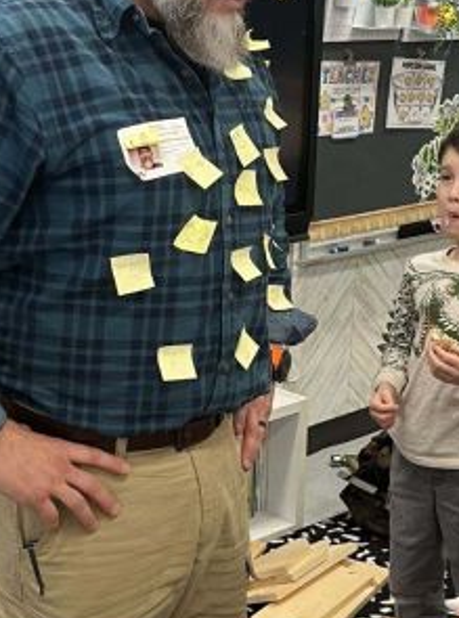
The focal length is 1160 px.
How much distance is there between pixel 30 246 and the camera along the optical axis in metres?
1.42

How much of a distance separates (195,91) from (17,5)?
0.85 feet

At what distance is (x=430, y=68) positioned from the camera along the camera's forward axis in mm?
3936

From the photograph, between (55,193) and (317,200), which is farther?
(317,200)

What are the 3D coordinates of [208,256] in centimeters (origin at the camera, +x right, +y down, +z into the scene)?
(-3, -7, 151)

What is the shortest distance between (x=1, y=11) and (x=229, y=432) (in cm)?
64

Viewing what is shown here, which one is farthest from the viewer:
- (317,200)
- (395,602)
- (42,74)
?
(317,200)

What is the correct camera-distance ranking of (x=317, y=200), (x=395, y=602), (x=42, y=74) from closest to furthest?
(x=42, y=74) < (x=395, y=602) < (x=317, y=200)

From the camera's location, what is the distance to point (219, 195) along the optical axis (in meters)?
1.52

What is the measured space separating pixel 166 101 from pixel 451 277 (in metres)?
1.13

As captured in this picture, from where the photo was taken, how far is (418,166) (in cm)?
395

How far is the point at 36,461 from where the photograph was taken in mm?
1421

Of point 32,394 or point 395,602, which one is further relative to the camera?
point 395,602

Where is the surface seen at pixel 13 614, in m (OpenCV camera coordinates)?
(-0.29, 0.41, 1.54)

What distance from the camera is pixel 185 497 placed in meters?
1.54

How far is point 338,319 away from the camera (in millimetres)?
3970

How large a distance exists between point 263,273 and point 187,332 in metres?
0.21

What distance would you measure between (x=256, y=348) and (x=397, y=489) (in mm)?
993

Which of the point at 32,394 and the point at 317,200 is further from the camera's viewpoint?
the point at 317,200

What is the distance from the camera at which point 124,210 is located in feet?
4.67

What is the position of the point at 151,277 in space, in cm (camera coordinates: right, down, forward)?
(-10, -4, 145)

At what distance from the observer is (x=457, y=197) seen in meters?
2.42

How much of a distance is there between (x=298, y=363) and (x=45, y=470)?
252cm
